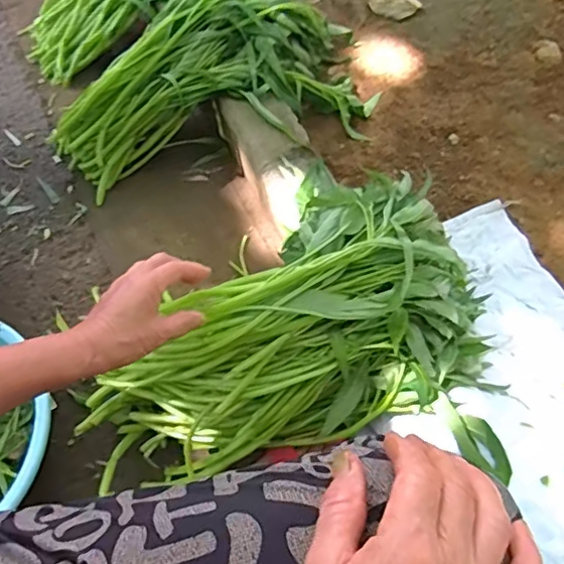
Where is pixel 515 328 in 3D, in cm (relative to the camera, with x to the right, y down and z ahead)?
(30.4, 6.1, 75.0)

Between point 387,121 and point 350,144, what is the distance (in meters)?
0.07

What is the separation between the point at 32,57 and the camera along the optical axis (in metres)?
1.04

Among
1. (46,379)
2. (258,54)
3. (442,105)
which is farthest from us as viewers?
(442,105)

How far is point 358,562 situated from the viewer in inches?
9.95

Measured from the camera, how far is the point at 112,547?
0.31m

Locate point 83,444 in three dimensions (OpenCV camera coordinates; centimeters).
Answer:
(-26.6, 21.7, 76.8)

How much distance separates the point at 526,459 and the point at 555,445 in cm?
4.9

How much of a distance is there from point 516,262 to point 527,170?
0.16 meters

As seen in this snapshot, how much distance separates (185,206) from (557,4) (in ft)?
2.37

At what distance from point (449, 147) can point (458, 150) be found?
0.048 feet

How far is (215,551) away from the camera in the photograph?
292 mm

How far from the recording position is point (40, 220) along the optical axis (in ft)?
3.01

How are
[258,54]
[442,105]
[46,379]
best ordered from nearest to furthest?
[46,379] → [258,54] → [442,105]

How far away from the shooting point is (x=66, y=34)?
3.289 ft

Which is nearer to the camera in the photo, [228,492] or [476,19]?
[228,492]

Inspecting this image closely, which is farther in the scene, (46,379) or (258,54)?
(258,54)

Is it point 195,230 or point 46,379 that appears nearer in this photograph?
point 46,379

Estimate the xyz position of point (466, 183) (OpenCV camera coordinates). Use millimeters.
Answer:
(277, -147, 862)

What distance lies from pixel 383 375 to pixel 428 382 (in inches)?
1.94

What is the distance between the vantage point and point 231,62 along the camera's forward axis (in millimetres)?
844

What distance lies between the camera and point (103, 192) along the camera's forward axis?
0.93m

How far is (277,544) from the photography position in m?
0.29
